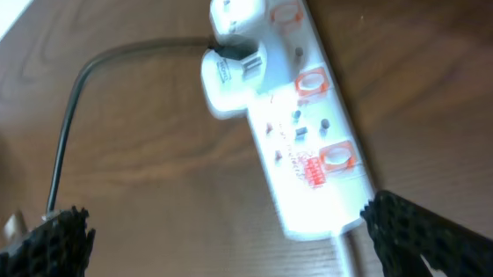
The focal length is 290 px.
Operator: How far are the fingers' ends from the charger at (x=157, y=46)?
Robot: Approximately 262 mm.
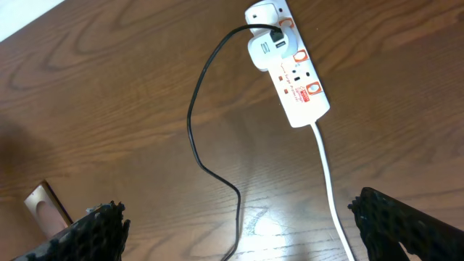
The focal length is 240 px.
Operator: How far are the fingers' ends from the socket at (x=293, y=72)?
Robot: Approximately 312 mm.
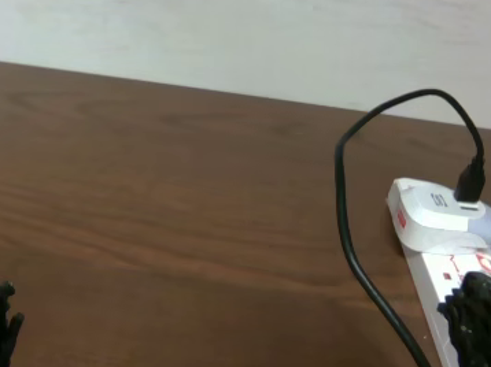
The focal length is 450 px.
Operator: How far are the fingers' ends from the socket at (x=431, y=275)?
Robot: Approximately 271 mm.
